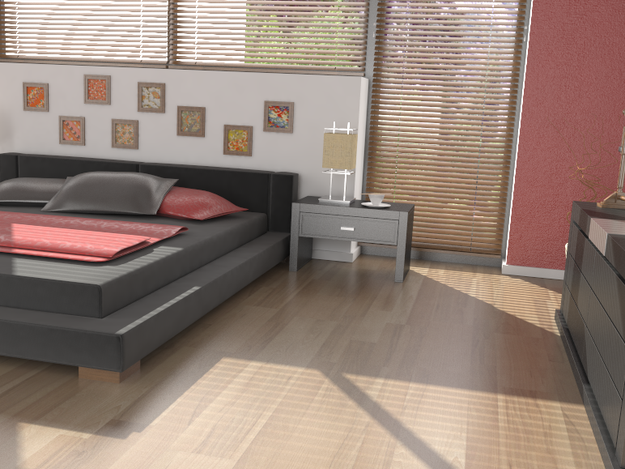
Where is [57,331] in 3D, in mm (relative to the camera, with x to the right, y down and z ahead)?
(-896, 342, 2519)

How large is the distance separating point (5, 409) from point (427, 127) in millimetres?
3302

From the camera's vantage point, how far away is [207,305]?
3229 mm

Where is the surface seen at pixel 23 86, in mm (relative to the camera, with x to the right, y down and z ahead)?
(-2054, -1054, 5112)

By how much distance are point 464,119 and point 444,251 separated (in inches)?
35.1

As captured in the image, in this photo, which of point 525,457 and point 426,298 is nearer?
point 525,457

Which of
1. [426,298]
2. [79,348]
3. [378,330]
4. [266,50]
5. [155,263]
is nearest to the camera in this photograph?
[79,348]

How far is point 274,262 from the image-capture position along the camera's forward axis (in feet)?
14.0

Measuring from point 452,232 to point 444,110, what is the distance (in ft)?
2.68

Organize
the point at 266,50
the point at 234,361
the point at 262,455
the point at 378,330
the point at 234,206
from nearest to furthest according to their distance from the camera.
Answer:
the point at 262,455
the point at 234,361
the point at 378,330
the point at 234,206
the point at 266,50

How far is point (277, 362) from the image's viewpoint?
111 inches

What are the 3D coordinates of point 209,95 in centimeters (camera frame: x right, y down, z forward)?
(-69, -93, 482)

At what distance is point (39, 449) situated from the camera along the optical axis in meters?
2.02

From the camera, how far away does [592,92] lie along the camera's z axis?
4356 millimetres

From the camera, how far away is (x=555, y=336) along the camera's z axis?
11.0 feet

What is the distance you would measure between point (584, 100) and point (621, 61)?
30cm

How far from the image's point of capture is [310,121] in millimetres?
4680

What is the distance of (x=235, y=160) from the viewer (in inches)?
191

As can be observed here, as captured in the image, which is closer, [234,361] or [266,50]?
[234,361]

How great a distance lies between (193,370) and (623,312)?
4.93 ft

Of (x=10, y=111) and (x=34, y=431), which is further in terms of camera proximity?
(x=10, y=111)

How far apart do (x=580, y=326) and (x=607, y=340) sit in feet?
2.00

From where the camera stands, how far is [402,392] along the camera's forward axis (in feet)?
8.44
